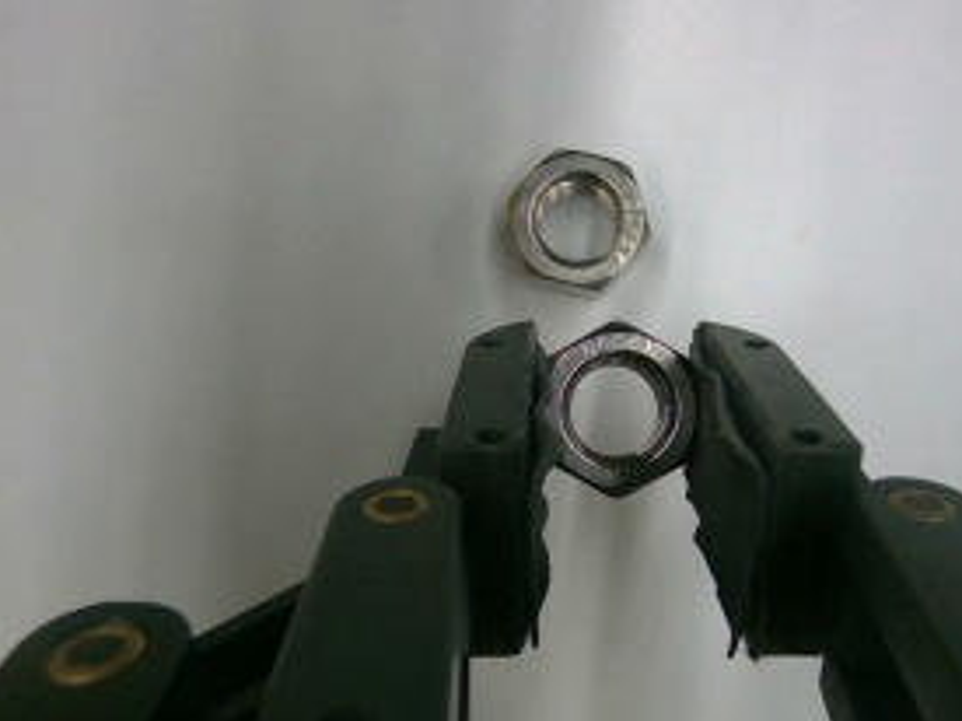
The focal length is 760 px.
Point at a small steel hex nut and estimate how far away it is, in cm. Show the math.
Pixel: (575, 173)
Endpoints: (528, 269), (629, 168)
Size in pixels = √((629 − 528)² + (269 − 168)²) = 143 px
Physical size ≈ 2.3 cm
Distance from the camera = focal length × physical size ÷ size in pixels = 760 × 2.3 ÷ 143 = 12.2 cm
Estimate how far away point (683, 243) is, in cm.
13.3
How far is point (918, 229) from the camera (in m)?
0.132
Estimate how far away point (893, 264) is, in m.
0.133
